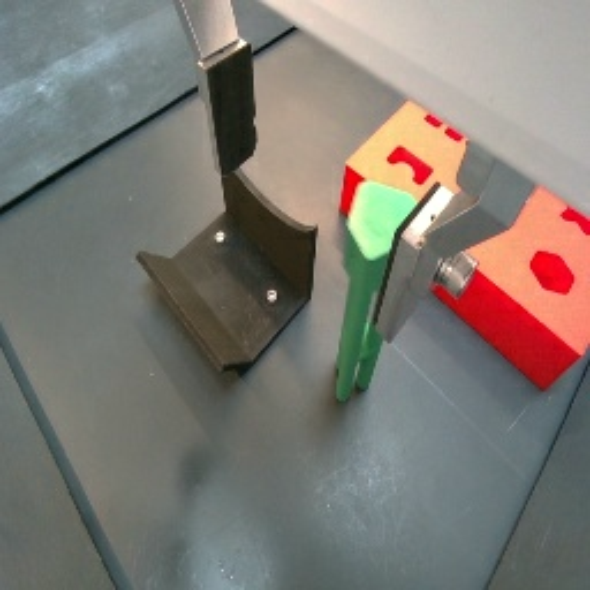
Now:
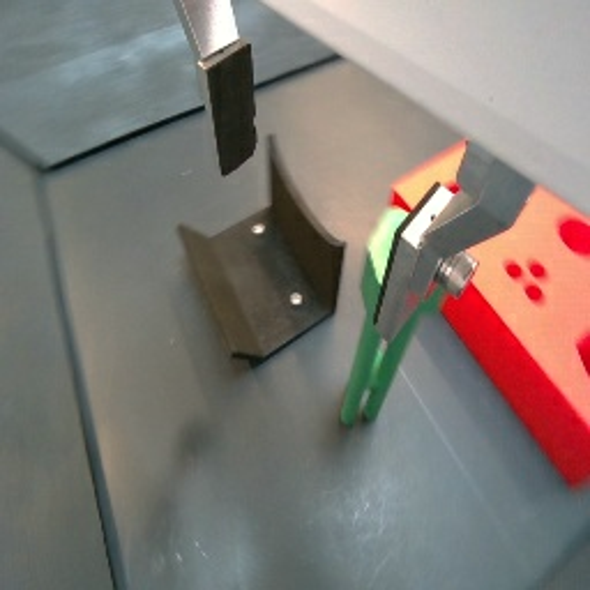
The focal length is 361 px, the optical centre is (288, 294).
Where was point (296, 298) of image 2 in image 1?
[271, 294]
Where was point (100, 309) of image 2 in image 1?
[64, 366]
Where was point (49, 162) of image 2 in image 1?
out of view
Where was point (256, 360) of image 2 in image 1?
[244, 367]
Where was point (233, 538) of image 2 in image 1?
[257, 549]
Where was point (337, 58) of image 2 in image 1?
[263, 51]
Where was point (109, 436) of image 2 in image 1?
[103, 495]
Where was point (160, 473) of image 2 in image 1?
[167, 513]
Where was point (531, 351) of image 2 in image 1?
[495, 281]
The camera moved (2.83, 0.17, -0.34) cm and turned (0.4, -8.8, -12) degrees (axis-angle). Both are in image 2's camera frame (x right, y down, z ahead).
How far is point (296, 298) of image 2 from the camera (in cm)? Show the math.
Match in image 1: (271, 294)
Lens distortion: small
Corrected for the turn = (271, 294) rotated by (-0.4, 8.8, 12) degrees = (326, 299)
Disparity in x = 326 - 296 = 30 px
Pixels from centre = 326 - 288 = 38 px
Depth = (focal length * move right - pixels from centre * move ahead) / disparity = (361 * 2.83 - 38 * (-0.34)) / 30 = (1021.63 - (-12.92)) / 30 = 1034.55 / 30 = 34.5 cm
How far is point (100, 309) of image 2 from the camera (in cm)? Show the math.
Match in image 1: (64, 366)
Lens distortion: small, but non-square pixels can throw off triangulation
Depth ~ 33.9 cm
